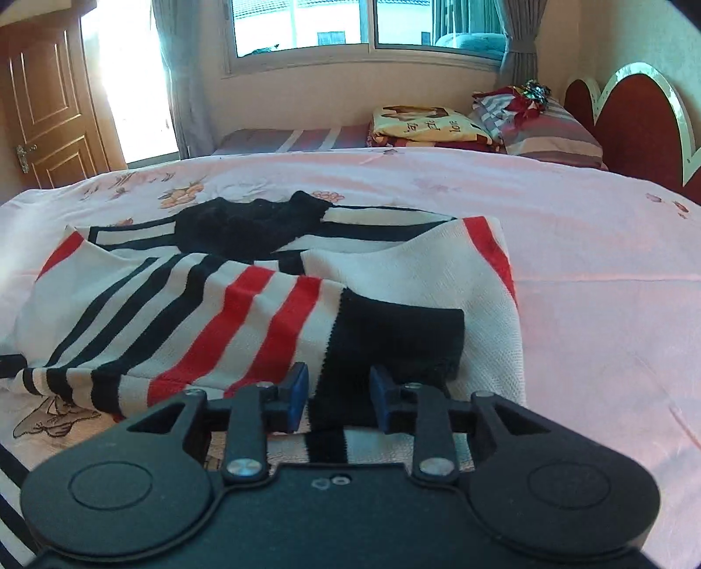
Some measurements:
Distance of the spot at pixel [384, 245] relative to the spot at pixel [83, 356], in centimetres?
=> 22.8
Of the spot at pixel [384, 245] and the spot at pixel [410, 128], which is a longer way from the camera?
=> spot at pixel [410, 128]
Could you estimate how far the spot at pixel [186, 335] is from the camera, in centimetres?
=> 17.3
How far from the camera would you say the spot at pixel [83, 356] is, in centimetres?
=> 15.4
Give me the depth of the spot at pixel [133, 267]. In centimetres, please.
=> 23.4
Tell me the distance from the viewpoint to the spot at pixel [556, 387]. In centimetres, please.
=> 15.0
Distance of the spot at pixel [235, 165] from the lens, in centimetres?
=> 41.1
distance from the spot at pixel [133, 267] to the spot at pixel [556, 387], in centimetres?
=> 31.9
